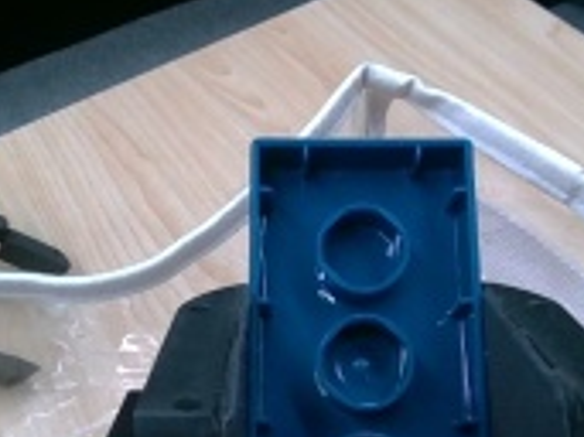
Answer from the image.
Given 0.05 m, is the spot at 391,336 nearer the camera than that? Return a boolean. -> false
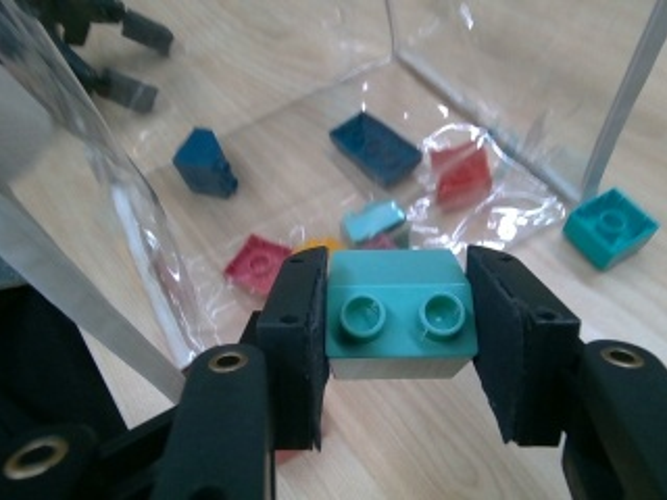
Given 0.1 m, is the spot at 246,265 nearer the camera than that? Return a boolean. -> false
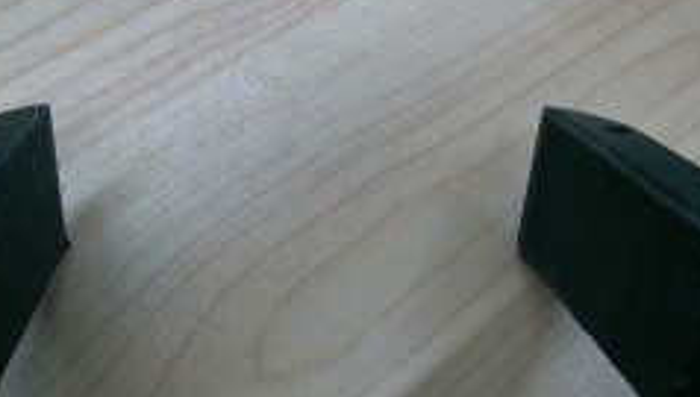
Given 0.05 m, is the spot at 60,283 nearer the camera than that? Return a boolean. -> false
